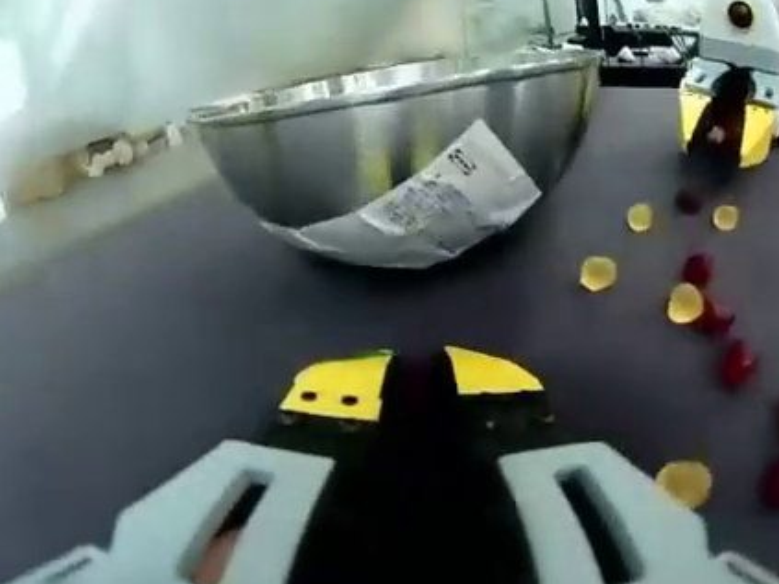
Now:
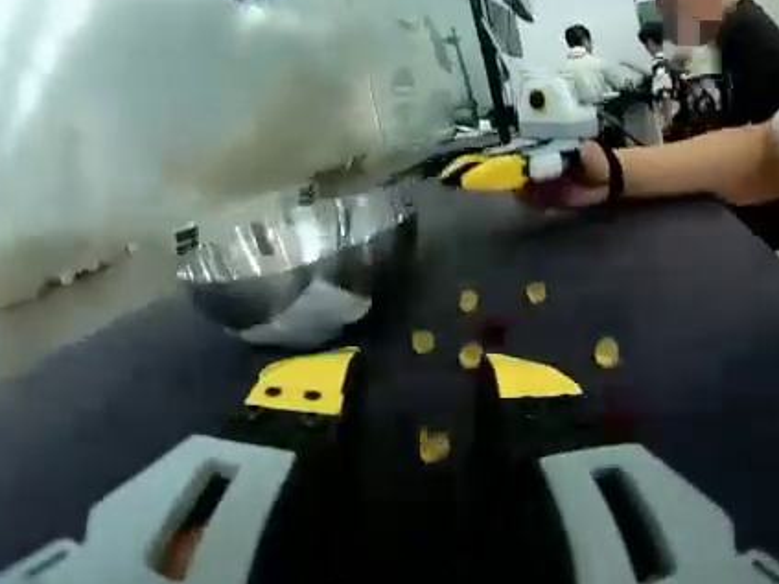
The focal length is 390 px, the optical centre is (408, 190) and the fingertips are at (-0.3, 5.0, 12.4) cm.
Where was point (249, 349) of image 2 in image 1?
[305, 265]
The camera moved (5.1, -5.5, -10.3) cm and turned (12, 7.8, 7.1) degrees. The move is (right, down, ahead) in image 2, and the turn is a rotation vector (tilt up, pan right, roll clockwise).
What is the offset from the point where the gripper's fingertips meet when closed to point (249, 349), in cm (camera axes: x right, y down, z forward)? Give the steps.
In image 1: (305, 265)
Lens distortion: too large to triangulate
Estimated depth ≈ 30.0 cm
Right of the camera ≈ -13.9 cm
Down from the camera ≈ 13.8 cm
From the fingertips = (right, down, depth) - fingertips = (-13.9, 13.8, 30.0) - (-0.3, 5.0, 12.4) = (-13.6, 8.8, 17.6) cm
Would closing now pinch that exact spot? no
